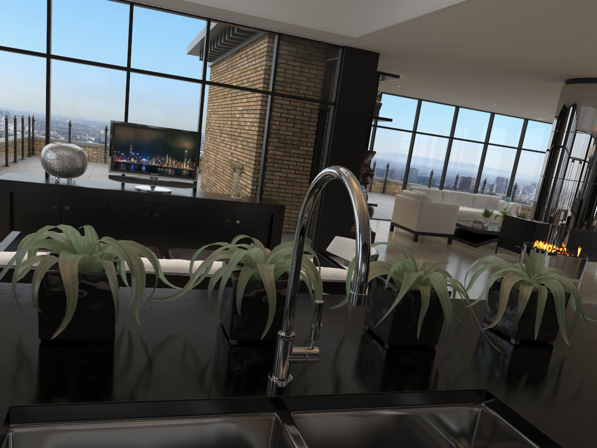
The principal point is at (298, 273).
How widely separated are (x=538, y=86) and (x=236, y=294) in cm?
792

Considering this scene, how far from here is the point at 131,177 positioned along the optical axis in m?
5.79

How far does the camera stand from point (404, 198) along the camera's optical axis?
9872 mm

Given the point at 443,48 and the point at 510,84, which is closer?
the point at 443,48

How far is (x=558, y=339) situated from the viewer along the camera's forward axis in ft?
4.83

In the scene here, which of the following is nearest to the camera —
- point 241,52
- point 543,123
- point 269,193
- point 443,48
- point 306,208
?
point 306,208

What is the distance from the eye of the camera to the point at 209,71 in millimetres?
6190

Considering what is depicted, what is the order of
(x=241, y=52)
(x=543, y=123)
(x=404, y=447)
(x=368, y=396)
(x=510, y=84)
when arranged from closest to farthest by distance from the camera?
(x=368, y=396), (x=404, y=447), (x=241, y=52), (x=510, y=84), (x=543, y=123)

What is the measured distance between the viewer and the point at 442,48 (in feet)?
19.2

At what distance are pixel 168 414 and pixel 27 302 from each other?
554 mm

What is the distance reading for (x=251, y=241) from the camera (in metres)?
6.21

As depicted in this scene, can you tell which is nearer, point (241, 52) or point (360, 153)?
point (241, 52)

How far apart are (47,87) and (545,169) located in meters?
6.26

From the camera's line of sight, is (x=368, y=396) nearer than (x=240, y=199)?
Yes

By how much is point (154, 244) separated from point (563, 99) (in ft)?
18.1

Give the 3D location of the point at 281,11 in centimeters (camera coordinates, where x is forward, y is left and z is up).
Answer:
(563, 19, 287)

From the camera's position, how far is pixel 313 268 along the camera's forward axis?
3.62 ft

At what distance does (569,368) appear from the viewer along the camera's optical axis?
4.14 feet

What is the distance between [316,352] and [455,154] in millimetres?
12032

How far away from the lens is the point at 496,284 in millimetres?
1461

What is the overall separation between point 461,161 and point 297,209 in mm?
6664

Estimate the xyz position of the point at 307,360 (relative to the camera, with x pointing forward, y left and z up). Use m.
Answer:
(0.95, -0.02, -0.16)

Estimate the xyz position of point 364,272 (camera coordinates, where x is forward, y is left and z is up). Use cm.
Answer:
(65, -8, 0)
